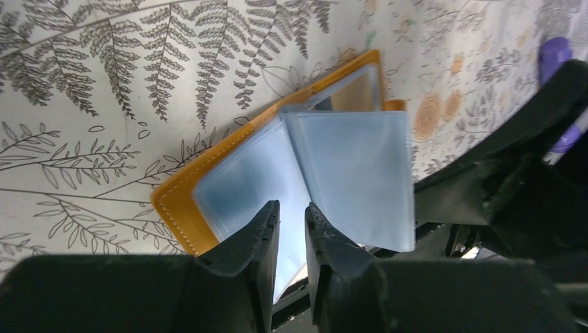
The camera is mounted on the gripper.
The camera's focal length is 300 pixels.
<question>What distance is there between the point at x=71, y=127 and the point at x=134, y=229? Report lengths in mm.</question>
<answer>Around 51 millimeters, point to point.</answer>
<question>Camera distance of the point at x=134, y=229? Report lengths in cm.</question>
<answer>Maybe 13.5 centimeters.</answer>
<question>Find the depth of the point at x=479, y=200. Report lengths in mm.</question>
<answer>I'd say 173 millimeters.</answer>
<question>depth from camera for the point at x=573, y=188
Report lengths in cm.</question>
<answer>Roughly 15.0 centimeters.</answer>
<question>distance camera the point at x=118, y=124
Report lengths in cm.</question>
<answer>I'd say 11.7 centimeters.</answer>
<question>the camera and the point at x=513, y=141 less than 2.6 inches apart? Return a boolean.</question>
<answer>false</answer>
